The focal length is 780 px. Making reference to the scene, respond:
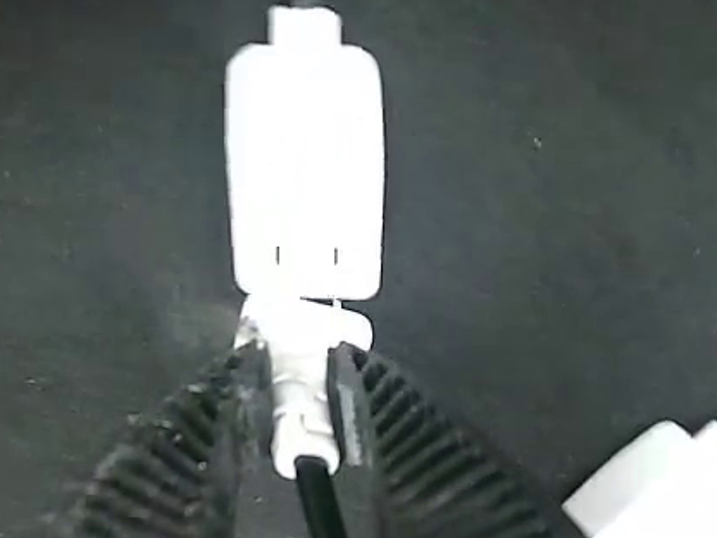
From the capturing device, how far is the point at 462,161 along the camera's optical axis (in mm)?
172

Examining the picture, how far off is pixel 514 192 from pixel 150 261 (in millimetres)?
85

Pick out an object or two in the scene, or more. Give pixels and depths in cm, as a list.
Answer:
- plug (302,440): 12.3 cm
- outlet socket (305,169): 14.4 cm

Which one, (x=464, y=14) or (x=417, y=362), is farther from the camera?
(x=417, y=362)

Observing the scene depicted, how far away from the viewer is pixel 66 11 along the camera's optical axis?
0.157m

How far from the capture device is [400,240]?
18.1cm

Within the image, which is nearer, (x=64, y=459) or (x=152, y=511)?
(x=152, y=511)

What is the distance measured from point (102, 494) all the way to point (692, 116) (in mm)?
139

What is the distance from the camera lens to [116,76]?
16.3 centimetres

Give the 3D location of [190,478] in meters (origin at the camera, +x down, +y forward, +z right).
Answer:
(0.026, 0.098, -0.021)

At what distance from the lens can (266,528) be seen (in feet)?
0.725

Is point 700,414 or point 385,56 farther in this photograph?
point 700,414

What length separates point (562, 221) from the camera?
179 millimetres

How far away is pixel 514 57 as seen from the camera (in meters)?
0.162

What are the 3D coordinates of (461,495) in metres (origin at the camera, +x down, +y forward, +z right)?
(0.027, 0.095, 0.012)

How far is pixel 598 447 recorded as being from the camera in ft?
0.686

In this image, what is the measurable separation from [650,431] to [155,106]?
0.147 metres

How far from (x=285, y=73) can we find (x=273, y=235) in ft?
0.099
